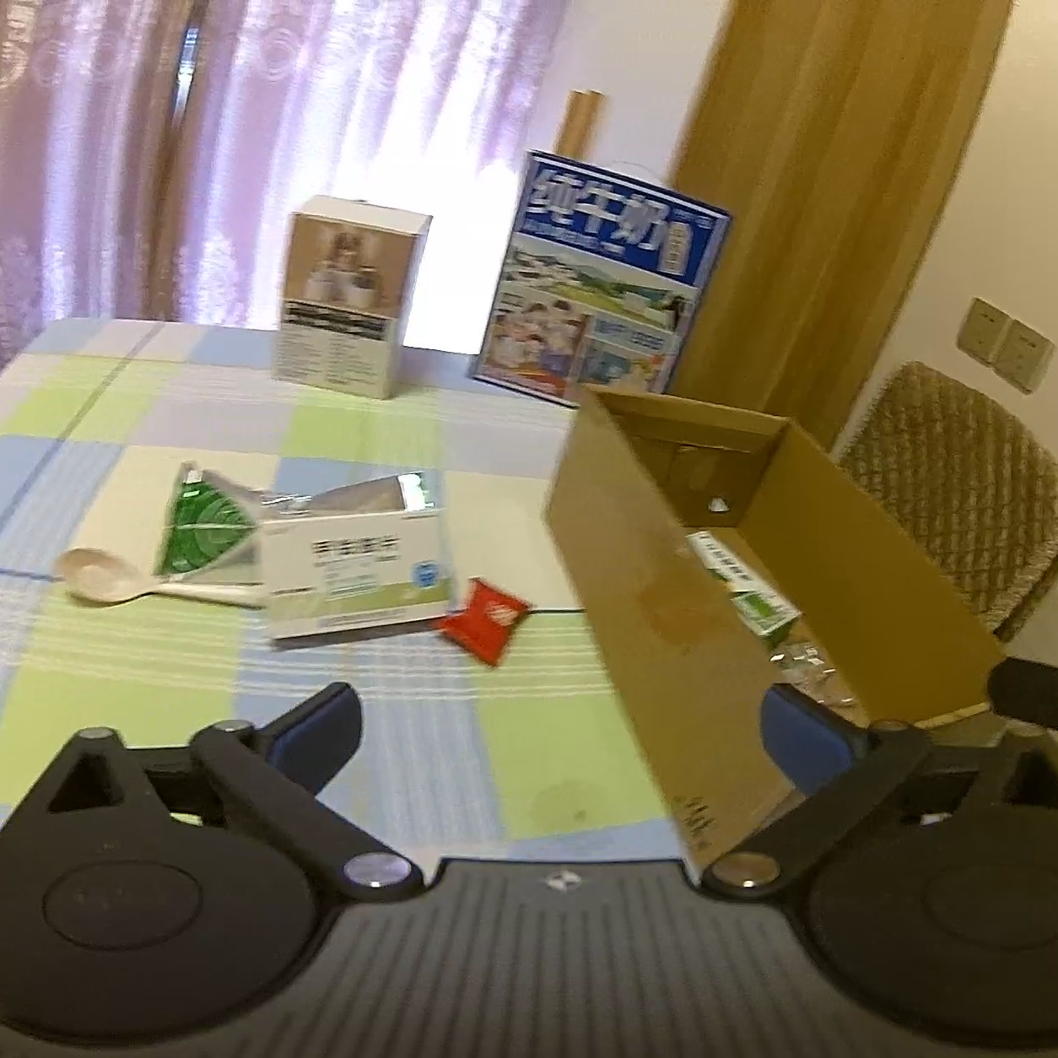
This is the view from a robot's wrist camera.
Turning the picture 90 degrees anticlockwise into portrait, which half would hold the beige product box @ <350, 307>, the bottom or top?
Bottom.
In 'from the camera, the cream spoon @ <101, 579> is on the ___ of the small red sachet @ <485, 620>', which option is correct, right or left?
Left.
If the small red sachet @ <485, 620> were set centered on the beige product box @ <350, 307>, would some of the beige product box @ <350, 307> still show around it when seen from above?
Yes.
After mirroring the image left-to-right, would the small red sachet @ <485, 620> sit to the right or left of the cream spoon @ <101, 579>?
Left.
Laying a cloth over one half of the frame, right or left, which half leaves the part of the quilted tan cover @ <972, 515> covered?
Right.
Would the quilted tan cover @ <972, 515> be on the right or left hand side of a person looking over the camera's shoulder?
Right.
